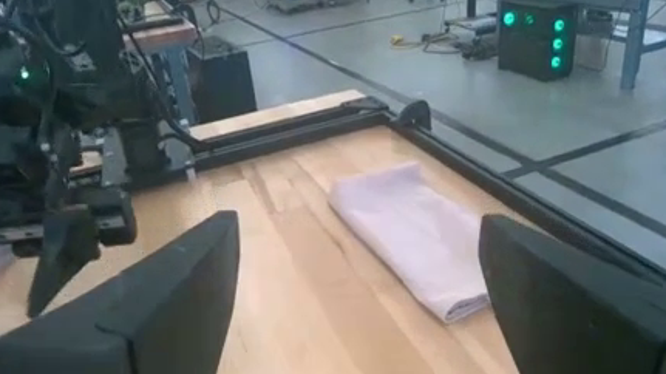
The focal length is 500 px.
To bring the tool in line with the cloth near (417,229), nudge it right.
In the gripper's forward direction, the gap from the tips to the cloth near (417,229) measures 13.9in.
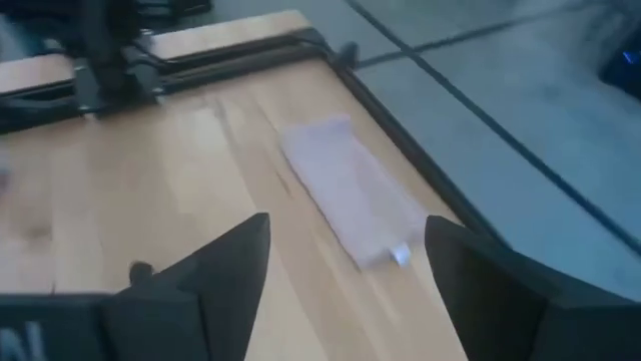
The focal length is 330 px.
To bring the tool in line with the cloth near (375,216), nudge it right.
In the gripper's forward direction, the gap from the tips to the cloth measures 10.9in.
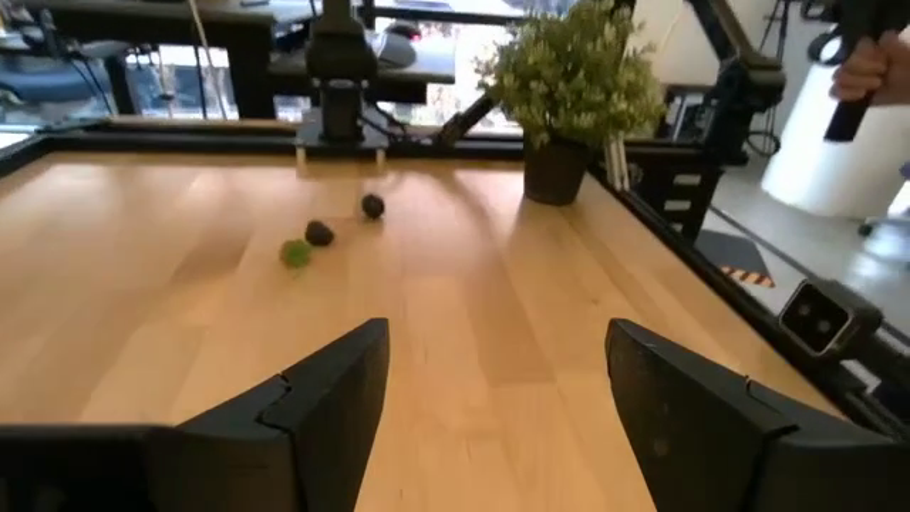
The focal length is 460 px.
To bring the tool in line with the small dark berry near (320,235), nudge it left.
In the gripper's forward direction, the gap from the tips to the small dark berry near (320,235) measures 12.5in.
